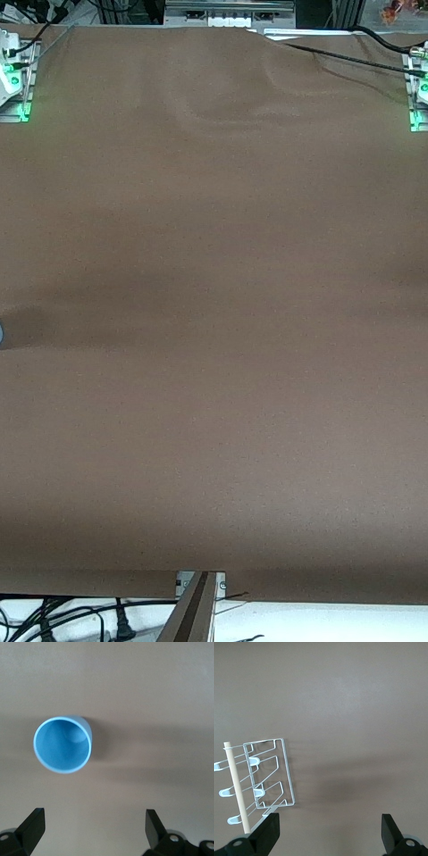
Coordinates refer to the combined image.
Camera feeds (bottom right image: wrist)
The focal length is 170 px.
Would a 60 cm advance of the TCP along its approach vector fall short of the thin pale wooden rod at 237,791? nope
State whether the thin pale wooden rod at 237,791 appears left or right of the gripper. left
